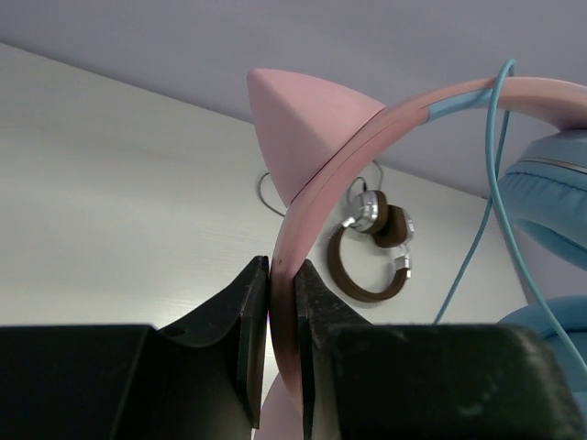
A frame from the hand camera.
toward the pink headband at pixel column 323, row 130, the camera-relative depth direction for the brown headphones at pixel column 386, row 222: closer
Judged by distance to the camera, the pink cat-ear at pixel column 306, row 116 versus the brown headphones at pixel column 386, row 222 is closer.
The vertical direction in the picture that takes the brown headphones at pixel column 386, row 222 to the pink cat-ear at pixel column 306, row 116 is up.
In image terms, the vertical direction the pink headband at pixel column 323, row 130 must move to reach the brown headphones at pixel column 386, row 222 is down.
